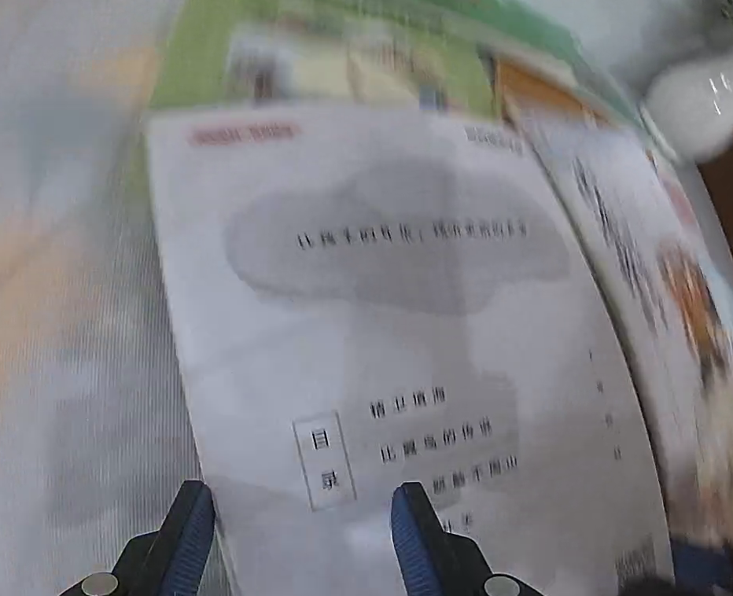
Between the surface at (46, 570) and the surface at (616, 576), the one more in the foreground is the surface at (46, 570).
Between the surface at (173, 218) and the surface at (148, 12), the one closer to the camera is the surface at (173, 218).
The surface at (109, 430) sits 11.7 cm from the camera.
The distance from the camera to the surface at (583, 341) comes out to 18.6 cm.
